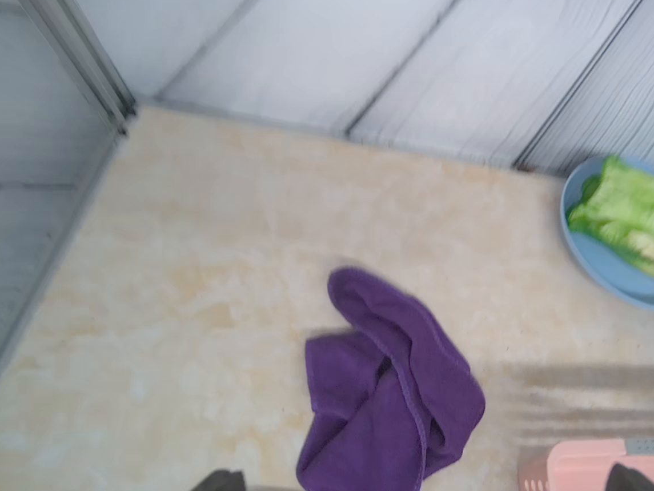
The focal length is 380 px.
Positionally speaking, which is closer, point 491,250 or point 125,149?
point 491,250

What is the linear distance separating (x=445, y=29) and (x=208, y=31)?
0.216 m

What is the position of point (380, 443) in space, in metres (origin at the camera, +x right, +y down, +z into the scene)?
(0.046, 0.154, 0.312)

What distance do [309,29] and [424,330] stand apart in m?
0.280

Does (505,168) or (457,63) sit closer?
(457,63)

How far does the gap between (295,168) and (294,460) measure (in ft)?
0.926

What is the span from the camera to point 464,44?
35.2 centimetres

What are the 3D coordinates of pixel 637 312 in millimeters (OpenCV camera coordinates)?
(337, 69, 355)

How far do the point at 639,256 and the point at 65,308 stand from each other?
550 mm

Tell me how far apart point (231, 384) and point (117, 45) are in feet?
1.023

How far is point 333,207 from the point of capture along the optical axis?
43.3 centimetres

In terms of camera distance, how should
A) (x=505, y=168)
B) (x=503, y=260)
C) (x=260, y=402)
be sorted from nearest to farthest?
(x=260, y=402), (x=503, y=260), (x=505, y=168)

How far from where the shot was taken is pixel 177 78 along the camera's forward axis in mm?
431

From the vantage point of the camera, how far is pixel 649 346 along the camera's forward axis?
33.9cm

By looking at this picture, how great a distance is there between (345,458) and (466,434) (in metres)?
0.104

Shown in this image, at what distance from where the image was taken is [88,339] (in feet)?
1.250

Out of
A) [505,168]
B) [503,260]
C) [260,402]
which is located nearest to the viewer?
[260,402]

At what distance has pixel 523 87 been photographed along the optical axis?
0.371 meters

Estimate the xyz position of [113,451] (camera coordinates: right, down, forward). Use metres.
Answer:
(-0.161, 0.152, 0.339)

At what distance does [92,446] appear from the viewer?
1.122ft

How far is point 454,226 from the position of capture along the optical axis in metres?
0.415

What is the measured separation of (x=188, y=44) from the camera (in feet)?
1.309
